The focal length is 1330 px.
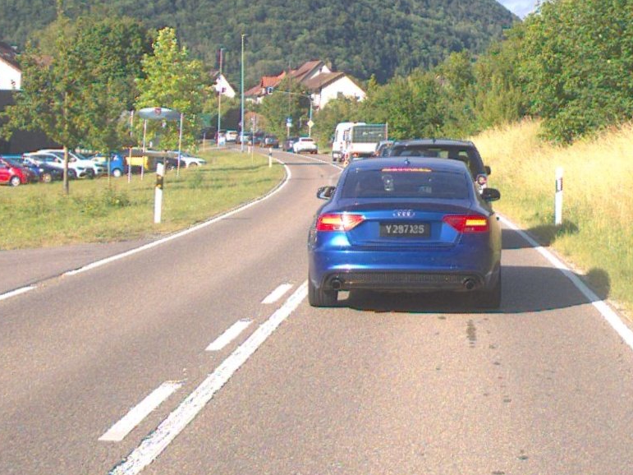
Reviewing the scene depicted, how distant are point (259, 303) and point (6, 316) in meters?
2.36

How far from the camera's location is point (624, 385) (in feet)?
27.7

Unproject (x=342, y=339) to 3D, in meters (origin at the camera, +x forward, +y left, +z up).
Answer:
(10.76, -0.22, -0.78)

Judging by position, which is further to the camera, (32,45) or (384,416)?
(32,45)

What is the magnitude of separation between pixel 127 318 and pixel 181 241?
945cm

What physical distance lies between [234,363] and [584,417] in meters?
2.87

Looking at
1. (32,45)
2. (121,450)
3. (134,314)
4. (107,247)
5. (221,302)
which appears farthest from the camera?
(32,45)

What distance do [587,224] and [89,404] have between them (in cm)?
1549

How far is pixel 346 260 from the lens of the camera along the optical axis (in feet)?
38.4

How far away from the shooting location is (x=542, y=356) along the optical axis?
31.6ft

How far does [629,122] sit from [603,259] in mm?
29434

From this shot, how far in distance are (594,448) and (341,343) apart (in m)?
3.73

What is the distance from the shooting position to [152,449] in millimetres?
6872

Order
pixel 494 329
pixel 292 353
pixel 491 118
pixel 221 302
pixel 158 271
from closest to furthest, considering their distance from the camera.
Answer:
pixel 292 353 < pixel 494 329 < pixel 221 302 < pixel 158 271 < pixel 491 118

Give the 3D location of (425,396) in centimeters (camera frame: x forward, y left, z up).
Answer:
(822, -67, -93)

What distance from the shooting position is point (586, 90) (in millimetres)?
45677

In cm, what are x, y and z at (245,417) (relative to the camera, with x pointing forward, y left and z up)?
(767, 39, -95)

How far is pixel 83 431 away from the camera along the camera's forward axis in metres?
7.35

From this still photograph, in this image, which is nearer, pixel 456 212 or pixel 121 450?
pixel 121 450

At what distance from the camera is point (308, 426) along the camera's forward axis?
7.48 metres

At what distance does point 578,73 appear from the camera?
152 feet

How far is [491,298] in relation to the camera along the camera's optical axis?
12171 mm

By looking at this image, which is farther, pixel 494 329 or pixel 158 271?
pixel 158 271
